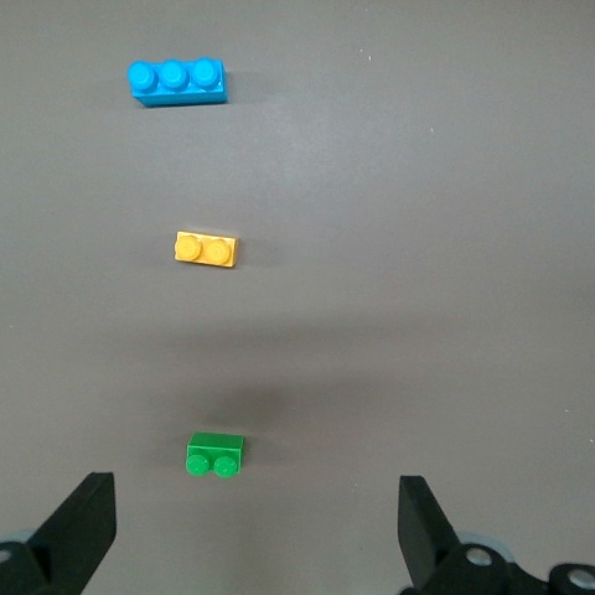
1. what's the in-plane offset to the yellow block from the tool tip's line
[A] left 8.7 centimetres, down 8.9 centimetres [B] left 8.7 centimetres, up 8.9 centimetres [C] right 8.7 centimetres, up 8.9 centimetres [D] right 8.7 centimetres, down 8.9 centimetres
B
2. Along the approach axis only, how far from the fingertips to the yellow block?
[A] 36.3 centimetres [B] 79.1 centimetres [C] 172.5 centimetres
A
